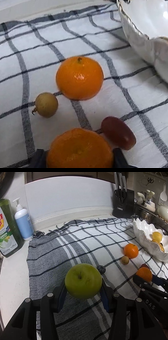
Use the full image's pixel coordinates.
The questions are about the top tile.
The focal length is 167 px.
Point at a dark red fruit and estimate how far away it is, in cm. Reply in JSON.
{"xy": [117, 132], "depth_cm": 13.0}
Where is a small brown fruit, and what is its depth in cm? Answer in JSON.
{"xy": [46, 105], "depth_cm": 15.2}
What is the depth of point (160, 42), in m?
0.113
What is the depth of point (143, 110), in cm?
15.8
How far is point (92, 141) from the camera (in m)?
0.103
